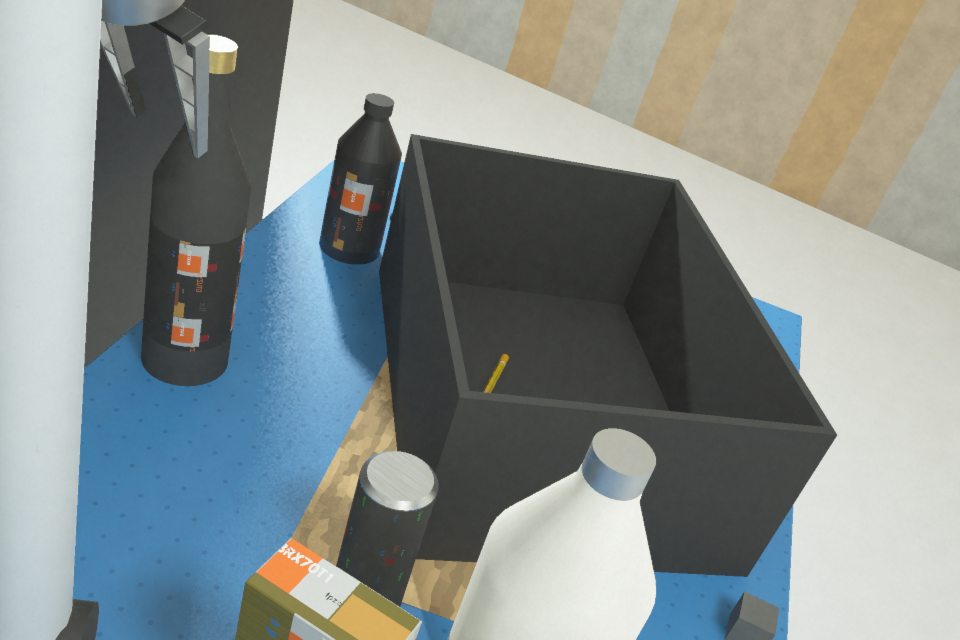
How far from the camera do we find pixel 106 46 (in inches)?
25.36

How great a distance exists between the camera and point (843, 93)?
3167mm

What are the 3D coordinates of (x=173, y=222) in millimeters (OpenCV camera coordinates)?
(-239, -76, 747)

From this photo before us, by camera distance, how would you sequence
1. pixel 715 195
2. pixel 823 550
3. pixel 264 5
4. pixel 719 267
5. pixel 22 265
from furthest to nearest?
pixel 715 195 → pixel 823 550 → pixel 264 5 → pixel 719 267 → pixel 22 265

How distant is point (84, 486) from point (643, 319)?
608 millimetres

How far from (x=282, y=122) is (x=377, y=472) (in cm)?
239.3

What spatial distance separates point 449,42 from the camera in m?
3.723

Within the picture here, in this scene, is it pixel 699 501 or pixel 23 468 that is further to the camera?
pixel 699 501

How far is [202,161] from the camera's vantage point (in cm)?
72.9

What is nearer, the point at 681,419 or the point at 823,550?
the point at 681,419

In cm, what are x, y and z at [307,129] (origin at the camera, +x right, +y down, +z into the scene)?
(-51.6, -57.0, 286.5)

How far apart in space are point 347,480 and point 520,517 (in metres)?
0.365

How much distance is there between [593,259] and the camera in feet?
3.563

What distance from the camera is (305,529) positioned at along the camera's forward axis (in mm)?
748

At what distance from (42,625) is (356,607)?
6.29 inches

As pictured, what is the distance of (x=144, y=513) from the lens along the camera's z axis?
0.722 meters

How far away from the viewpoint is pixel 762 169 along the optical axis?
11.135 ft
